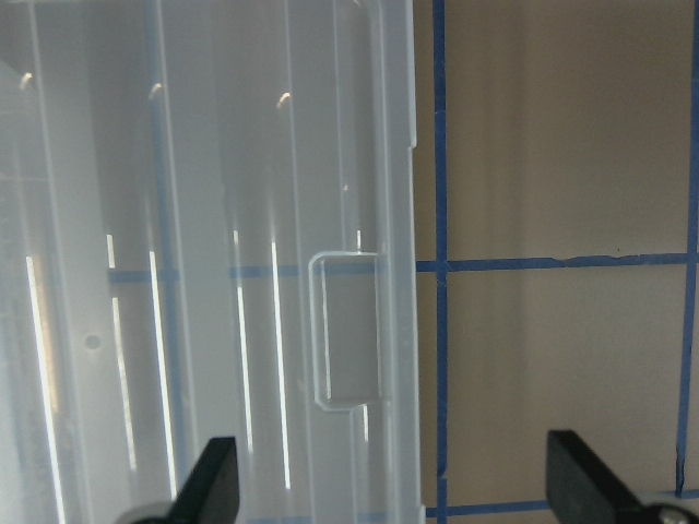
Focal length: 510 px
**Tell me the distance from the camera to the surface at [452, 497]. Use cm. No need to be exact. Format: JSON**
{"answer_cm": 49}

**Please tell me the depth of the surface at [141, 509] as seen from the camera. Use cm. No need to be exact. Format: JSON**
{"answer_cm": 45}

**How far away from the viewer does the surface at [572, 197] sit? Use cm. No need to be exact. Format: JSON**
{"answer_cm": 46}

